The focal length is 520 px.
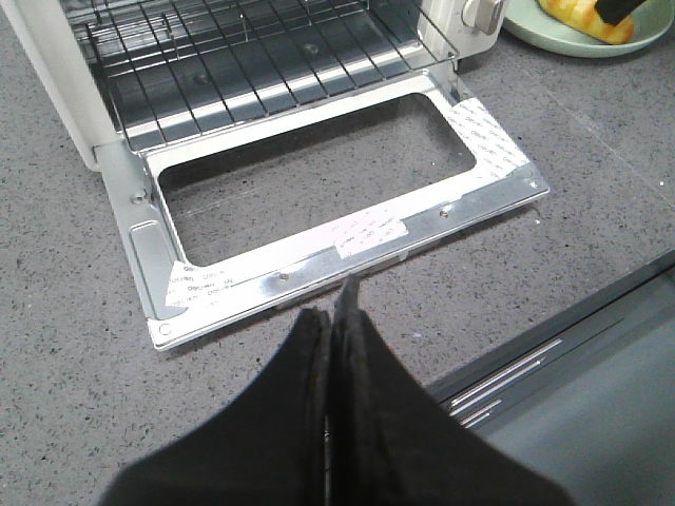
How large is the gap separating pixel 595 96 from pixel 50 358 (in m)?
0.490

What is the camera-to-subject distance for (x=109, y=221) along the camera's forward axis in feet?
1.260

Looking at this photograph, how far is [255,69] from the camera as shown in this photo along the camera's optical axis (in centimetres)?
42.3

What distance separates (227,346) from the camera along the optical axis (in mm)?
333

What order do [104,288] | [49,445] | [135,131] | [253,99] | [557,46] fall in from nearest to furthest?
[49,445], [104,288], [135,131], [253,99], [557,46]

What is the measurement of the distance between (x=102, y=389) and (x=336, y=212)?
196mm

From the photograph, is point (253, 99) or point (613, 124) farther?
point (613, 124)

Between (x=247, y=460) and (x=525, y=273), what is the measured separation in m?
0.342

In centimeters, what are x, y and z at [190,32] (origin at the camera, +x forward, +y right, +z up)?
(45.4, -12.9, 17.2)

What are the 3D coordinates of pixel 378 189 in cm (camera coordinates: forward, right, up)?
(41.0, 3.2, 3.2)

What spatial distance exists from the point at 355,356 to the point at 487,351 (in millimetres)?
266

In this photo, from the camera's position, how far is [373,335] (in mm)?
106

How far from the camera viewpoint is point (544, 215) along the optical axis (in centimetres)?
40.1

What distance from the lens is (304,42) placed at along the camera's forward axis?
0.451 meters

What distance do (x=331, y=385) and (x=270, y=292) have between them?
0.213 metres

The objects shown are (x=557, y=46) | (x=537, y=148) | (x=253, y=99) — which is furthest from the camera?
(x=557, y=46)

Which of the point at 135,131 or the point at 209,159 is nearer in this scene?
the point at 135,131

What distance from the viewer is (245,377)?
0.322 metres

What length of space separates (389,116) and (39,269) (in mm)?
298

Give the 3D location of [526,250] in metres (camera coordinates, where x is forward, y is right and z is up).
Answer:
(0.382, 0.139, -0.015)

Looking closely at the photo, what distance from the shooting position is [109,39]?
1.455 ft

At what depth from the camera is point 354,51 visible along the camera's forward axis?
0.442 m

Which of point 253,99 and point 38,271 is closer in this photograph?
point 38,271
